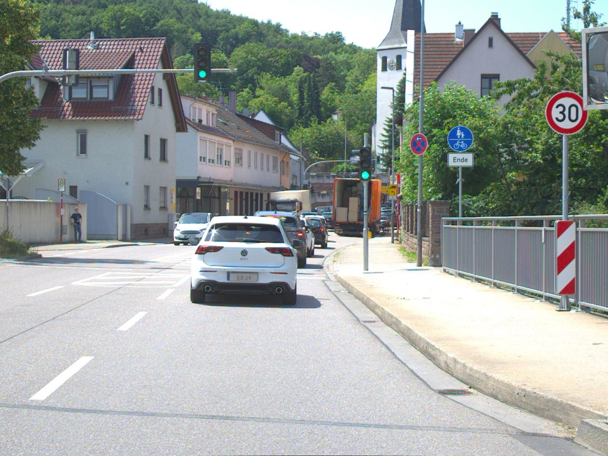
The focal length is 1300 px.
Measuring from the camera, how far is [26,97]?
39.1 meters

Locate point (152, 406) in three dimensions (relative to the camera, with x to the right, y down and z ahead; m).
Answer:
(-1.15, 1.34, 9.92)

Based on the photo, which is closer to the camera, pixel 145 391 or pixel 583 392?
pixel 583 392

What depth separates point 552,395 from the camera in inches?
379

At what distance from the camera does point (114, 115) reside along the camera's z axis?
72.9m

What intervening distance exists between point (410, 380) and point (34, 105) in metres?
29.4

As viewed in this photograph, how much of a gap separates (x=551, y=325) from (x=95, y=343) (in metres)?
5.40

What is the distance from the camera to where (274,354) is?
13.7 meters

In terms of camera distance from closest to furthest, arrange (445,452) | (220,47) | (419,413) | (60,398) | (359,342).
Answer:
(445,452) → (419,413) → (60,398) → (359,342) → (220,47)

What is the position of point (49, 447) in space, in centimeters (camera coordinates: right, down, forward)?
(-160, 137, 822)

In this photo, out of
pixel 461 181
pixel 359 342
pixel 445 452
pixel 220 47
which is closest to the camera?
pixel 445 452

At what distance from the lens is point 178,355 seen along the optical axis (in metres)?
13.5

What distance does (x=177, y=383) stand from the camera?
1135 cm

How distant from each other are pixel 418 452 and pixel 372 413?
1.53 meters

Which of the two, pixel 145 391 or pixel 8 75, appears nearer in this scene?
pixel 145 391

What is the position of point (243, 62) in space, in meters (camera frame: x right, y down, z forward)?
(-1.65, -4.43, 35.08)

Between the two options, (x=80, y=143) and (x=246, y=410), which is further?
(x=80, y=143)

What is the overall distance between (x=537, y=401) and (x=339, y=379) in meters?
2.48

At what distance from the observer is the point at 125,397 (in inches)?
407

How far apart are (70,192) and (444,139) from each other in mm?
32395

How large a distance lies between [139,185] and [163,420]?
6455cm

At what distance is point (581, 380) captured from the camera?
34.1 ft

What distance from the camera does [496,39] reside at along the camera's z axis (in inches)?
2659
